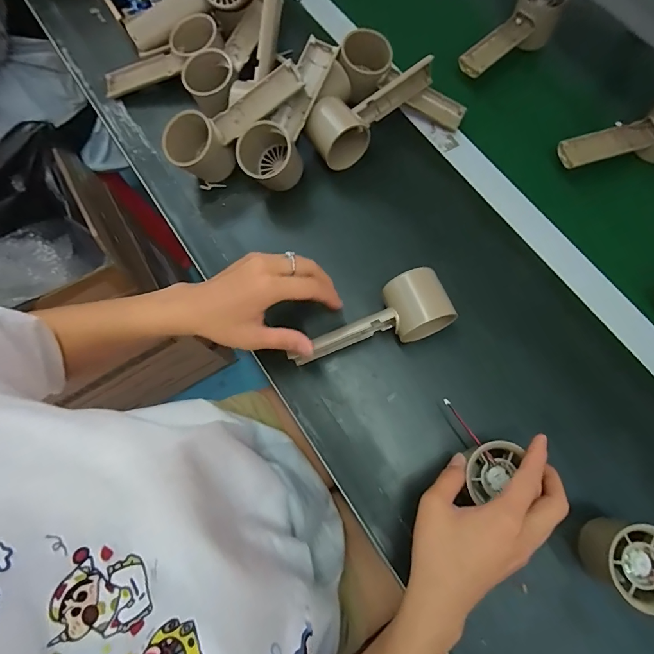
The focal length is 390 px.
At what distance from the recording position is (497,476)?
0.31 m

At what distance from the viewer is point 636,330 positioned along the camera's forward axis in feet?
1.21

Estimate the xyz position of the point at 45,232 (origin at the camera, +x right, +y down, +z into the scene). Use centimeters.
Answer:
(-57.4, -19.7, 85.0)

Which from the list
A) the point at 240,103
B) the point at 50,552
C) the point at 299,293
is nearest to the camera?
the point at 50,552

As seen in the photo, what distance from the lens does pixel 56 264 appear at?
86.3 cm

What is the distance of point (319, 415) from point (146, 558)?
0.20m

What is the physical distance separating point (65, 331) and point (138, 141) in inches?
10.50

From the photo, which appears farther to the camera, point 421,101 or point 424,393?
point 421,101

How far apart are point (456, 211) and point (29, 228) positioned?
0.85m

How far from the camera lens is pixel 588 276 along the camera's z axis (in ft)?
1.28

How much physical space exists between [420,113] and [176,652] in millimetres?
513

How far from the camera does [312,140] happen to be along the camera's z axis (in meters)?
0.42

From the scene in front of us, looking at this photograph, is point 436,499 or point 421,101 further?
point 421,101

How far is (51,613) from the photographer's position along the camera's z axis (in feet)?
0.52

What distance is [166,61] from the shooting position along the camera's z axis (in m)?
0.48

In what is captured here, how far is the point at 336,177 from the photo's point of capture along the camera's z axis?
0.45 m

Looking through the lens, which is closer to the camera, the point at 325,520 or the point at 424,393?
the point at 424,393

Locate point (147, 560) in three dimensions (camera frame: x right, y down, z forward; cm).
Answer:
(-8.2, 10.9, 19.3)

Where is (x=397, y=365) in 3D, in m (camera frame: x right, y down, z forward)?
(0.071, 0.038, 0.384)

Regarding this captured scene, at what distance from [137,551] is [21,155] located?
2.662ft

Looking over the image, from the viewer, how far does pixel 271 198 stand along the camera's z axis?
17.71 inches

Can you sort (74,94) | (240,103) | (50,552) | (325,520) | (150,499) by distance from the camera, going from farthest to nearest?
(74,94) > (325,520) > (240,103) > (150,499) > (50,552)

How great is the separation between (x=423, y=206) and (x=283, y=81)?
0.643 feet
